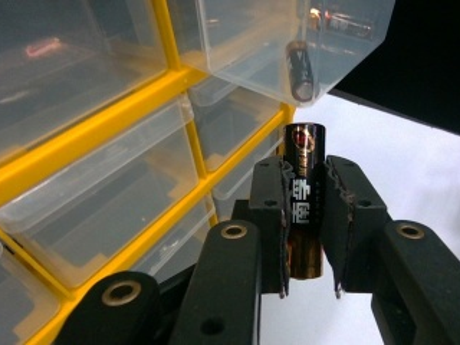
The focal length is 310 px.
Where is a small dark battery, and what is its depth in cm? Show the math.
Location: (296, 49)
Endpoints: (295, 40), (304, 101)
Size in pixels = √((304 − 295)² + (101 − 40)²) = 62 px
Real size ≈ 3.1 cm
Distance = focal length × real size / size in pixels = 310 × 3.1 / 62 = 15.5 cm
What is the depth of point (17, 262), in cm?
15.3
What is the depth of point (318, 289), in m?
0.316
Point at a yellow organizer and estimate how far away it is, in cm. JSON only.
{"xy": [65, 145], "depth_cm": 14.8}
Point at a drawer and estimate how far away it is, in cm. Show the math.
Location: (74, 219)
Endpoints: (29, 252), (190, 152)
Size in pixels = √((190 − 29)² + (252 − 152)²) = 190 px
Real size ≈ 11.1 cm
Distance = focal length × real size / size in pixels = 310 × 11.1 / 190 = 18.1 cm
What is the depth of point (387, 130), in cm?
49.7
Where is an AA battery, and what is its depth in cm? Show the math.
Location: (305, 134)
Endpoints: (304, 124), (304, 278)
Size in pixels = 278 − 124 = 154 px
Real size ≈ 4.4 cm
Distance = focal length × real size / size in pixels = 310 × 4.4 / 154 = 8.9 cm
